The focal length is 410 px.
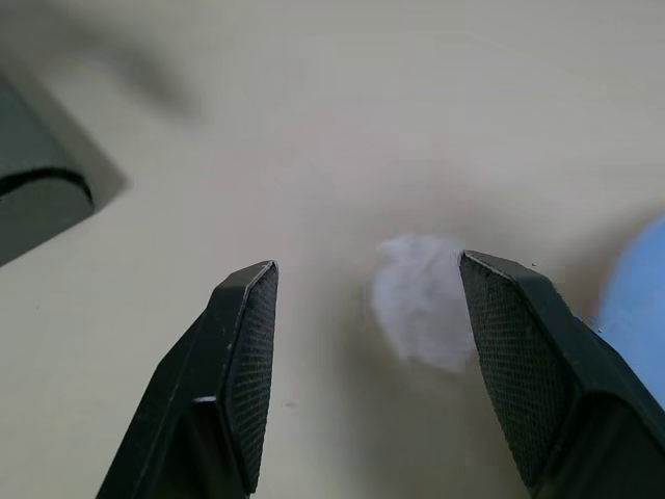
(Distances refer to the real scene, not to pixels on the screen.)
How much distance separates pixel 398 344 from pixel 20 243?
0.163 metres

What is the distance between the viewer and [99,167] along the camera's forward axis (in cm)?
20.5

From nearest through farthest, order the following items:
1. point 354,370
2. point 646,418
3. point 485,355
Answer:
point 646,418 < point 485,355 < point 354,370

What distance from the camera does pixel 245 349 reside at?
0.226 ft

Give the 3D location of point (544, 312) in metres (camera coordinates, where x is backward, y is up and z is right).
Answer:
(-0.067, -0.011, 0.035)

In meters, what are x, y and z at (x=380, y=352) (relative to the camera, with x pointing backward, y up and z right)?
(-0.148, -0.039, 0.019)

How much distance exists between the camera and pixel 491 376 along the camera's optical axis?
3.26 inches

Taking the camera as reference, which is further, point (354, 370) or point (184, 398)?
point (354, 370)

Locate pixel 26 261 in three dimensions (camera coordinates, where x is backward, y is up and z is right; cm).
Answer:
(-17.9, -0.7, -13.3)

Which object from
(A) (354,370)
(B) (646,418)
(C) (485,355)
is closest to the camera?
(B) (646,418)

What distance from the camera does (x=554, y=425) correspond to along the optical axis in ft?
0.201

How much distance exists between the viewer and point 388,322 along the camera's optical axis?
0.515ft

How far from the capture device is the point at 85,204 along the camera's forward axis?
181 mm

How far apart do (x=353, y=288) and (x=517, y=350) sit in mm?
96

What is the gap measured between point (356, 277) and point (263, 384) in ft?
0.306

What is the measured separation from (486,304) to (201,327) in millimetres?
57

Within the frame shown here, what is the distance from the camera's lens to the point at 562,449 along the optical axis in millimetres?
61

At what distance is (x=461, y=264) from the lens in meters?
0.103

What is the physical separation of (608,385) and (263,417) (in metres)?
0.057

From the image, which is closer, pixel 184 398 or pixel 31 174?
pixel 184 398

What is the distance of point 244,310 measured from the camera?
7.1 centimetres

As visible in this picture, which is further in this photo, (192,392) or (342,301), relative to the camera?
(342,301)

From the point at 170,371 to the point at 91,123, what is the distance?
0.207 meters
